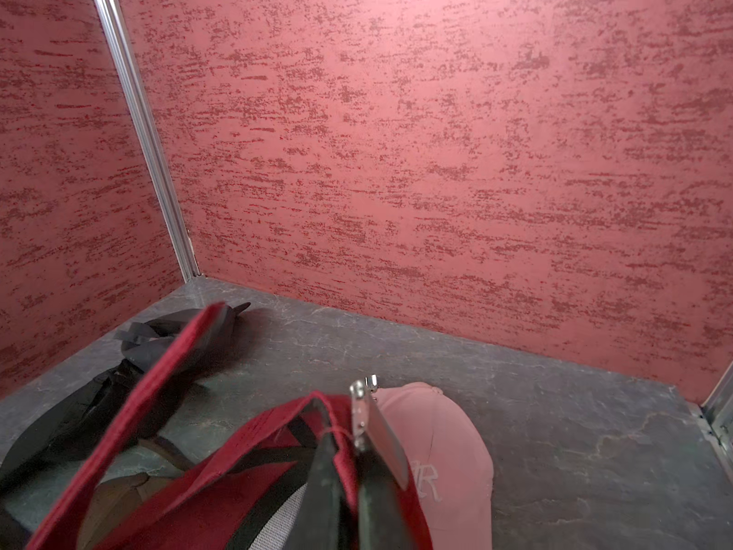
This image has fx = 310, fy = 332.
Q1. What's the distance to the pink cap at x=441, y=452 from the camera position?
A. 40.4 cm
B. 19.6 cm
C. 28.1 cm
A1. A

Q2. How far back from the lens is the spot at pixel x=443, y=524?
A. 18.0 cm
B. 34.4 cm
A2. B

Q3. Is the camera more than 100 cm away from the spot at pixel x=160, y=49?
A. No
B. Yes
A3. A

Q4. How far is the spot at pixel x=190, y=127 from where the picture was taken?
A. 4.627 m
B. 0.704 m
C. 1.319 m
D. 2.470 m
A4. B

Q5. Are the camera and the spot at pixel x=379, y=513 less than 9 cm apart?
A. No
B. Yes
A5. B

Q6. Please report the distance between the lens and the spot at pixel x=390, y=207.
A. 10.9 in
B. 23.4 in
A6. B

